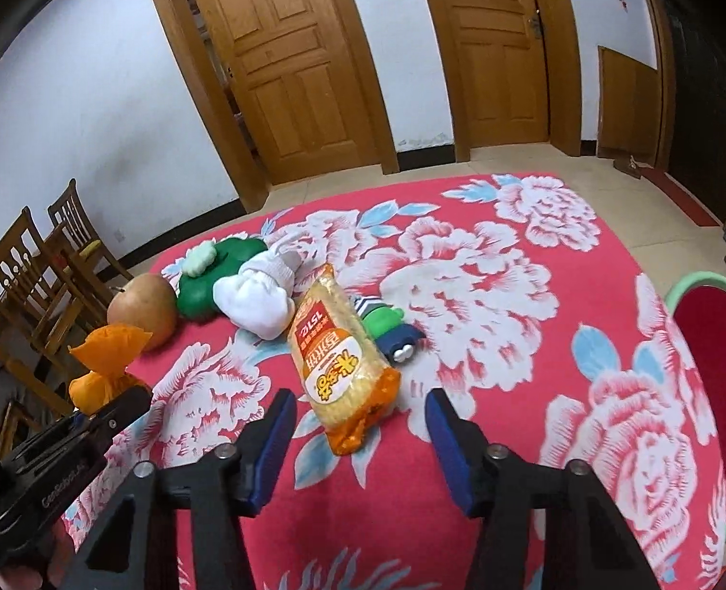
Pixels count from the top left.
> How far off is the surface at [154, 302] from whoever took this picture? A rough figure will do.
The surface at [154, 302] lies at roughly 19 centimetres from the camera.
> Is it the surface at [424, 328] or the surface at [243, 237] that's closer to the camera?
In the comparison between the surface at [424, 328] and the surface at [243, 237], the closer to the camera is the surface at [424, 328].
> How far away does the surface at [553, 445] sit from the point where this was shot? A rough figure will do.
In this image, the depth of the surface at [553, 445] is roughly 10 centimetres.
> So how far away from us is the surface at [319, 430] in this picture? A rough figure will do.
Along the camera's viewing axis, the surface at [319, 430] is 14 centimetres out.
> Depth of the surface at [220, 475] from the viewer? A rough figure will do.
The distance from the camera to the surface at [220, 475] is 6 centimetres.
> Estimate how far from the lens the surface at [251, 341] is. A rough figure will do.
Along the camera's viewing axis, the surface at [251, 341] is 19 centimetres out.
